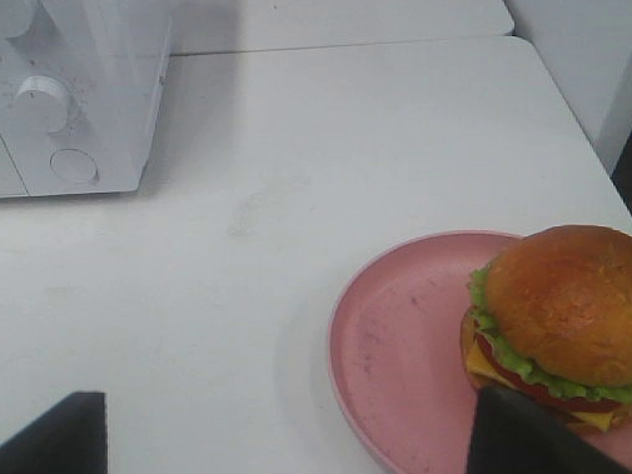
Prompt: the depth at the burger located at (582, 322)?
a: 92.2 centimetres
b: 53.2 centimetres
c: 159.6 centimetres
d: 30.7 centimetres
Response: d

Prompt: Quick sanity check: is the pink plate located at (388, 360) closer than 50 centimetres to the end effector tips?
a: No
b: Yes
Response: b

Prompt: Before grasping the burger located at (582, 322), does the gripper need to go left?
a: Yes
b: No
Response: b

